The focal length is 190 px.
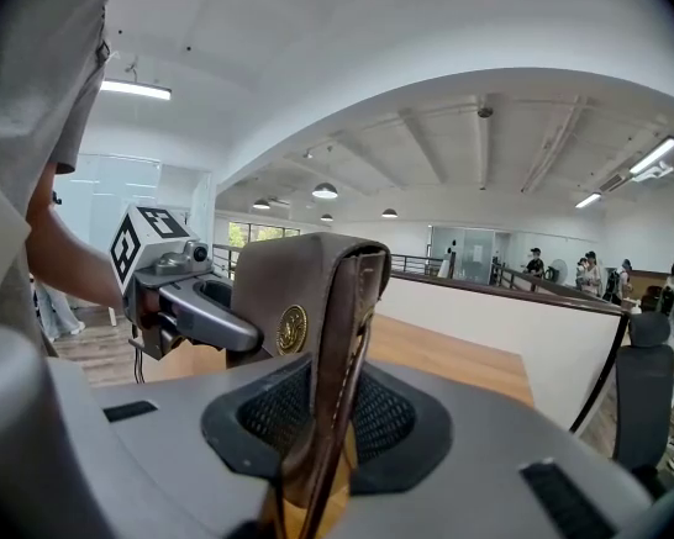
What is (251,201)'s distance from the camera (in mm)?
5907

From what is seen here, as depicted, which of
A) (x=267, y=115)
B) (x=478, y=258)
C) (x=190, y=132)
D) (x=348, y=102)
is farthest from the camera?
(x=478, y=258)

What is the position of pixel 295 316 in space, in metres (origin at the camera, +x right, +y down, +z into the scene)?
(-0.027, 0.030, 0.118)

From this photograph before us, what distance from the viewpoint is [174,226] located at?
0.570 ft

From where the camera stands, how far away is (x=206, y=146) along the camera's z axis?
2625 mm

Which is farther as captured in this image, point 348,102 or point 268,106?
point 268,106

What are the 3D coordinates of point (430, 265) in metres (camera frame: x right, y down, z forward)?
(3.573, -0.128, 6.717)

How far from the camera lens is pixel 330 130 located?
1438mm

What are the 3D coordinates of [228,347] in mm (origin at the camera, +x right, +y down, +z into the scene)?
(-91, 67, 139)

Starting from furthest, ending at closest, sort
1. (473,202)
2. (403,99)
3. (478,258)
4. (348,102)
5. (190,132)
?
(478,258) > (473,202) > (190,132) > (348,102) > (403,99)

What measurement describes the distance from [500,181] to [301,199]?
6.88m

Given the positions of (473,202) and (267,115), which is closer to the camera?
(267,115)

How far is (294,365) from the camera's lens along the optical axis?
87 millimetres

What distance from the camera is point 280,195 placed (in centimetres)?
642.2

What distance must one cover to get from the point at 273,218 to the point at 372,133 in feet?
14.72

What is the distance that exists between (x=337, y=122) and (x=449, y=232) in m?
6.76

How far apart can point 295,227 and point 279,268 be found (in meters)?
7.17

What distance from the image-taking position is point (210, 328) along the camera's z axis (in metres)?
0.14

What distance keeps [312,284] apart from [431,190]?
7.11 m

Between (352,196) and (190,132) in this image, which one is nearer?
(190,132)

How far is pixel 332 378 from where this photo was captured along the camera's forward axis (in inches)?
3.72

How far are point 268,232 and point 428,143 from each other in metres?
5.75

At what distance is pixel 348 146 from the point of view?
396.2 cm
